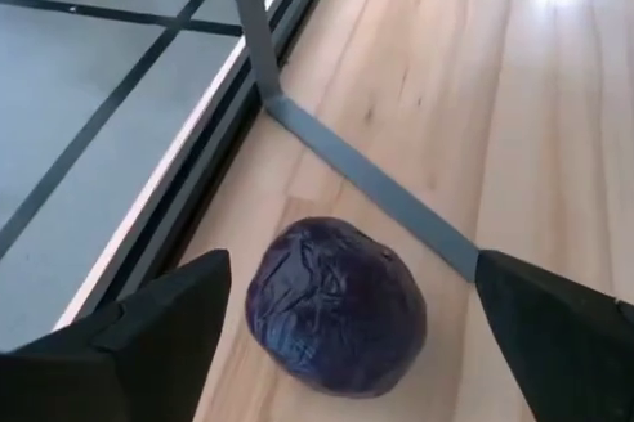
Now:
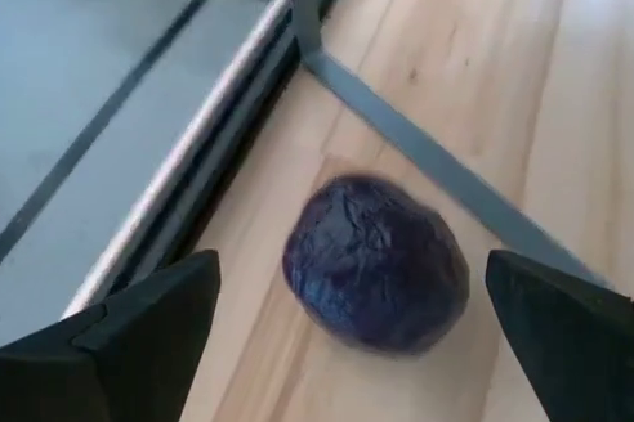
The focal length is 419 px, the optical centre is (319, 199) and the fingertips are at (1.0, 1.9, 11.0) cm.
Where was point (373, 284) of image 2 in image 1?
[331, 329]
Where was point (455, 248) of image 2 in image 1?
[410, 286]
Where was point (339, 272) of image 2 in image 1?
[298, 318]
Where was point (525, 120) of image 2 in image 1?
[474, 154]
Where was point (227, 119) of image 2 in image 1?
[194, 160]
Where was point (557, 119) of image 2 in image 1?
[504, 152]
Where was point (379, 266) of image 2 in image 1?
[336, 310]
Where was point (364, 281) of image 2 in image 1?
[322, 325]
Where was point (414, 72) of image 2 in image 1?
[370, 113]
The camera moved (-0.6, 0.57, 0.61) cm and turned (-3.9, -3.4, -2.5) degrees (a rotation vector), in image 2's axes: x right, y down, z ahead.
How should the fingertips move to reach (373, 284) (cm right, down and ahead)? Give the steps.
In image 1: (331, 329)
Lens distortion: small
Corrected for the turn = (331, 329) rotated by (3.9, 3.4, 2.5) degrees = (351, 300)
Shift in x = 351 - 373 = -22 px
Pixels from centre = 351 - 319 = 32 px
Depth = (focal length × move right - pixels from centre × move ahead) / shift = (419 × (-0.6) - 32 × 0.61) / (-22) = (-251.4 - 19.52) / (-22) = -270.92 / (-22) = 12.3 cm
Right of the camera = (x - centre x) × depth / focal length = (373 - 319) × 12.3 / 419 = 1.6 cm
Down from the camera = (y - centre y) × depth / focal length = (284 - 199) × 12.3 / 419 = 2.5 cm
From the fingertips = (right, down, depth) - fingertips = (1.6, 2.5, 12.3) - (1.0, 1.9, 11.0) = (0.6, 0.6, 1.3) cm
If I closed now, would that point be between the fingertips? maybe
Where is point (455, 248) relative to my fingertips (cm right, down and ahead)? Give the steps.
In image 1: (410, 286)
Lens distortion: small
Corrected for the turn = (410, 286) rotated by (3.9, 3.4, 2.5) degrees = (432, 262)
Shift in x = 432 - 455 = -23 px
Pixels from centre = 432 - 319 = 113 px
Depth = (focal length × move right - pixels from centre × move ahead) / shift = (419 × (-0.6) - 113 × 0.61) / (-23) = (-251.4 - 68.93) / (-23) = -320.33 / (-23) = 13.9 cm
Right of the camera = (x - centre x) × depth / focal length = (455 - 319) × 13.9 / 419 = 4.5 cm
Down from the camera = (y - centre y) × depth / focal length = (248 - 199) × 13.9 / 419 = 1.6 cm
From the fingertips = (right, down, depth) - fingertips = (4.5, 1.6, 13.9) - (1.0, 1.9, 11.0) = (3.5, -0.3, 2.9) cm
If I closed now, would that point be between the fingertips? no
